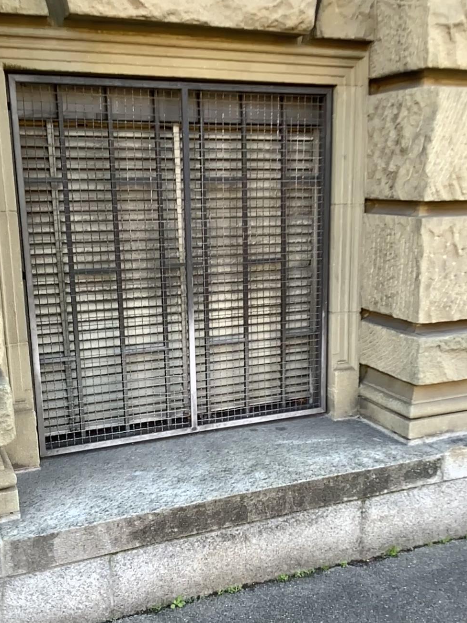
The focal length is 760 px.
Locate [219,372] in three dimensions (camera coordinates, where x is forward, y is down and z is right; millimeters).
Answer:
(3590, 290, -65)

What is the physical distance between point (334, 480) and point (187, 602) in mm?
746

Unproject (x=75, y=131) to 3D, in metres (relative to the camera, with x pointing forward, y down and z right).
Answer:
(3.09, -0.71, -0.62)

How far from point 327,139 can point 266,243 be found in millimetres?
541

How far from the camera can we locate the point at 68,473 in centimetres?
307

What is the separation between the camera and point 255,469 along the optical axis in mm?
3039

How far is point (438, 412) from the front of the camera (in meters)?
3.37

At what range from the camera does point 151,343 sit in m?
3.42

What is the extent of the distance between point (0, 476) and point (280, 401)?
151 cm

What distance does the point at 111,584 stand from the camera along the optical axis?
2.70 meters

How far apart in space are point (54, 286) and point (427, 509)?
1.85 m

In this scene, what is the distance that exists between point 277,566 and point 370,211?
5.20ft

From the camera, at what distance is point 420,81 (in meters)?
3.08

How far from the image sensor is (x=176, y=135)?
3274 millimetres

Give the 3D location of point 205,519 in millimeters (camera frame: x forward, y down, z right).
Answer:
(2826, 785, -107)

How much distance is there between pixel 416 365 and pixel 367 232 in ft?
2.11

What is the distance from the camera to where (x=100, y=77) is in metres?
3.07

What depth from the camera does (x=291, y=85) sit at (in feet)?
10.9
